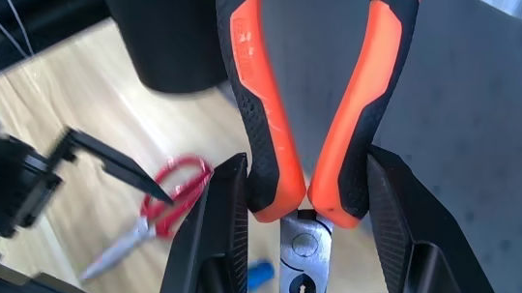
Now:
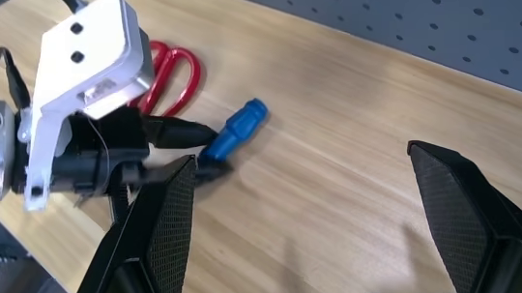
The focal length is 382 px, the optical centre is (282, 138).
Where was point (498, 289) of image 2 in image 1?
on the gripper
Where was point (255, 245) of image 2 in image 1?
out of view
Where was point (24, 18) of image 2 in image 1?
[90, 78]
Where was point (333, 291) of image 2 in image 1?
out of view
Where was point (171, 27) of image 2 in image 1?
[212, 149]
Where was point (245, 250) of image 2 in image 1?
out of view
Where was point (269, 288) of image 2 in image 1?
out of view
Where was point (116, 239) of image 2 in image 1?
on the gripper
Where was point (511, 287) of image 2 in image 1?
on the gripper
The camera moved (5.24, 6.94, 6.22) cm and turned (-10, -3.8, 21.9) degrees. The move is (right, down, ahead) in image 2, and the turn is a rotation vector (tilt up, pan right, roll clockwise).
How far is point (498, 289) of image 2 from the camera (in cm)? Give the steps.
Match in image 1: it moves with the camera, so can't triangulate
Depth by eye ≈ 8.3 cm
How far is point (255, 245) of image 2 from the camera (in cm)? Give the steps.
Match in image 1: out of view, so can't triangulate
Depth by eye ≈ 27.4 cm
